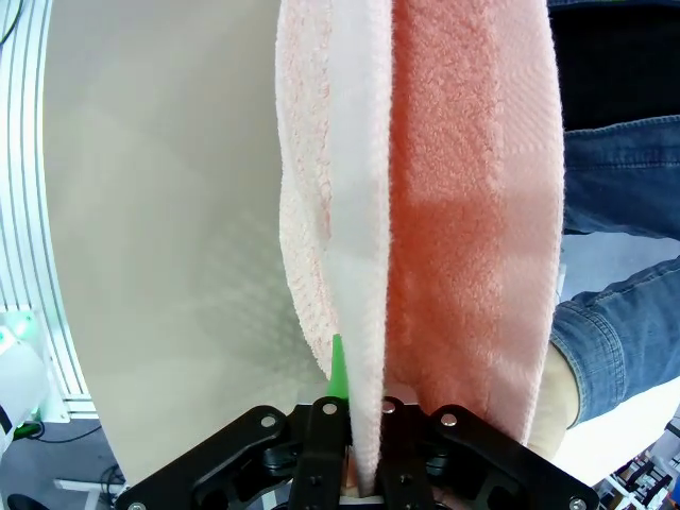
[request] what's the gap in depth from pixel x=230, y=44 to pixel x=43, y=417
Tell me briefly.
[reply] 6.7in farther.
[request] Please compare pixel x=255, y=337 and pixel x=82, y=241 and say which is nearer to the camera. Tell me briefly.
[reply] Pixel x=82, y=241.
[request] Range to pixel x=52, y=392? Tell me briefly.
[reply] Depth: 21.9in.
[request] Give me the range from the camera to pixel x=309, y=395. Tell me briefly.
[reply] Around 21.5in.
[request] Estimate the distance from the camera to pixel x=288, y=377. Tell me briefly.
[reply] Approximately 20.8in.
